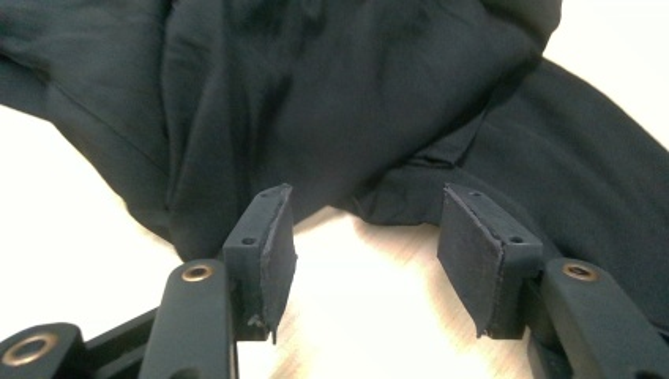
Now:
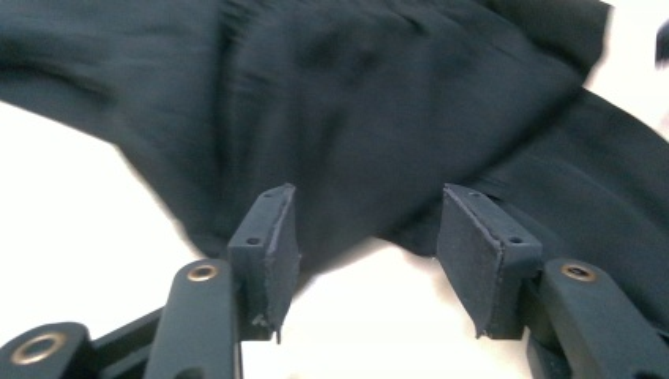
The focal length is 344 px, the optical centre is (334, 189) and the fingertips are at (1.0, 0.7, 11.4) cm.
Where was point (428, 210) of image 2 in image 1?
[382, 178]
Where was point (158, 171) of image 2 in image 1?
[98, 146]
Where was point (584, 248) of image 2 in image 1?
[541, 212]
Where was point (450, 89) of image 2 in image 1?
[399, 55]
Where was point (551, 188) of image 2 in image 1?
[502, 153]
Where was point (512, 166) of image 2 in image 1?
[463, 130]
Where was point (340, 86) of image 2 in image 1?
[280, 51]
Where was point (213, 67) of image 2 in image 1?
[153, 36]
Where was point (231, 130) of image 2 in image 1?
[166, 99]
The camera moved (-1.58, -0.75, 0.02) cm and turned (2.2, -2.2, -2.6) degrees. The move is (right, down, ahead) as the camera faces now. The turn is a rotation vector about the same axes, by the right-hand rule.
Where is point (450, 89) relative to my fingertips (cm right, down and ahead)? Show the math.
Same point in image 1: (399, 55)
Lens distortion: small
Without the rotation = (399, 55) rotated by (-2.2, 2.2, 2.6) degrees = (417, 72)
Shift in x = 417 − 450 = -33 px
Pixels from centre = 417 − 334 = 83 px
Depth = (focal length × move right − pixels from centre × move ahead) / shift = (344 × (-1.58) − 83 × 0.02) / (-33) = (-543.52 − 1.66) / (-33) = -545.18 / (-33) = 16.5 cm
Right of the camera = (x − centre x) × depth / focal length = (450 − 334) × 16.5 / 344 = 5.6 cm
Down from the camera = (y − centre y) × depth / focal length = (89 − 189) × 16.5 / 344 = -4.8 cm
Offset = (right, down, depth) − fingertips = (5.6, -4.8, 16.5) − (1.0, 0.7, 11.4) = (4.6, -5.5, 5.1) cm
Between the fingers? no
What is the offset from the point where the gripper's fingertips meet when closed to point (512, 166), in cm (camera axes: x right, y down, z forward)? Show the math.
Same point in image 1: (463, 130)
Lens distortion: small
Without the rotation = (463, 130) rotated by (-2.2, 2.2, 2.6) degrees = (480, 149)
Shift in x = 480 − 512 = -32 px
Pixels from centre = 480 − 334 = 146 px
Depth = (focal length × move right − pixels from centre × move ahead) / shift = (344 × (-1.58) − 146 × 0.02) / (-32) = (-543.52 − 2.92) / (-32) = -546.44 / (-32) = 17.1 cm
Right of the camera = (x − centre x) × depth / focal length = (512 − 334) × 17.1 / 344 = 8.8 cm
Down from the camera = (y − centre y) × depth / focal length = (166 − 189) × 17.1 / 344 = -1.1 cm
Offset = (right, down, depth) − fingertips = (8.8, -1.1, 17.1) − (1.0, 0.7, 11.4) = (7.8, -1.8, 5.7) cm
Between the fingers? no
